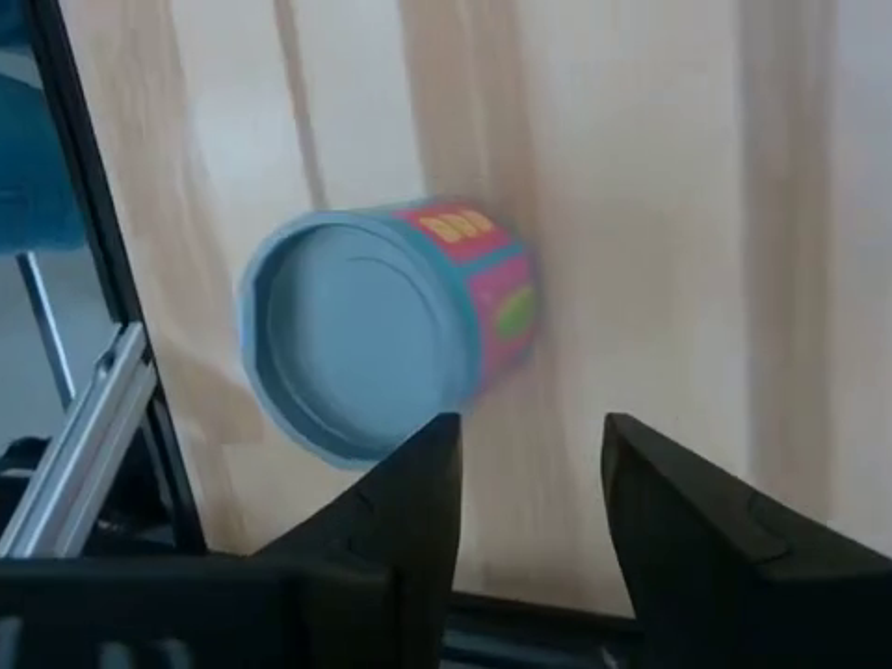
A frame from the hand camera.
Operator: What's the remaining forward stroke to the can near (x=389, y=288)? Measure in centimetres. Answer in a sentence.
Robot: The approach-axis offset between the TCP and the can near (x=389, y=288) is 4 centimetres.
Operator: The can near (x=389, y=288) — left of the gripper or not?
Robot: Yes
